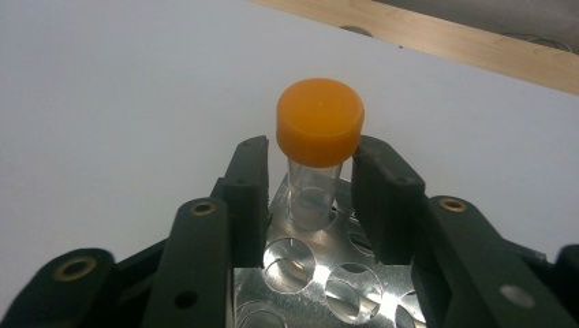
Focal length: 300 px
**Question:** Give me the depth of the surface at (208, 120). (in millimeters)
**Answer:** 228 millimeters

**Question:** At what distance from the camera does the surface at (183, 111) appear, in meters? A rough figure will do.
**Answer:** 0.23 meters

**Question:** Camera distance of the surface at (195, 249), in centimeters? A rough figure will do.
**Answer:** 6 centimeters

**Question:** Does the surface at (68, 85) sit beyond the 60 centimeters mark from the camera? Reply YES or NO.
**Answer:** NO

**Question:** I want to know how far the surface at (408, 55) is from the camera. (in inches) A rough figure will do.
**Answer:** 11 inches

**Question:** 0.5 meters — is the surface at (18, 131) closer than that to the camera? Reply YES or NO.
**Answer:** YES

